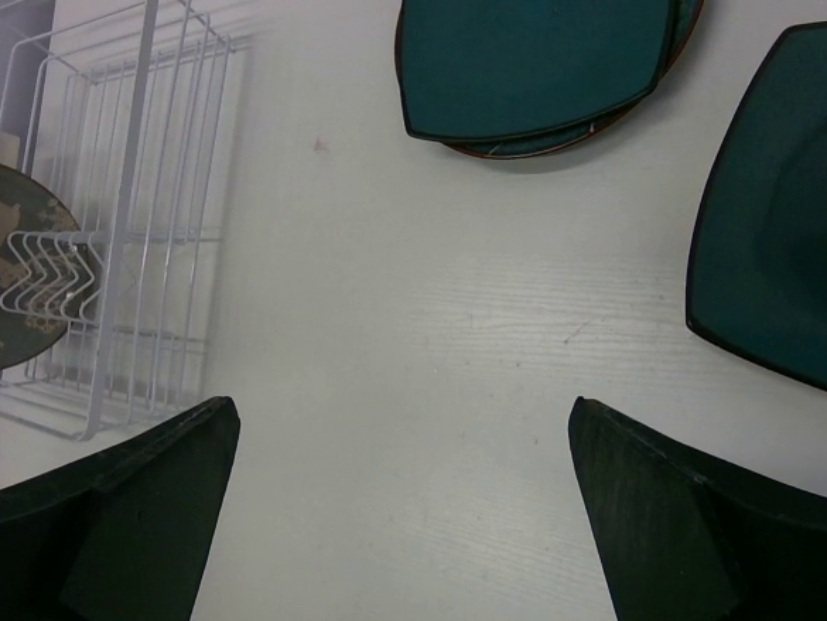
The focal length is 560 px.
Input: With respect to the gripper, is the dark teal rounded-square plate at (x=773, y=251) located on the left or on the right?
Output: Right
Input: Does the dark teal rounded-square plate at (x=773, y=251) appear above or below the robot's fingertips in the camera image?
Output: Above
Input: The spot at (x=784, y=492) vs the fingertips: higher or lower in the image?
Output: Lower
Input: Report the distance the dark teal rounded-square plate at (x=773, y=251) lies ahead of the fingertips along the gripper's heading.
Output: Approx. 134 mm
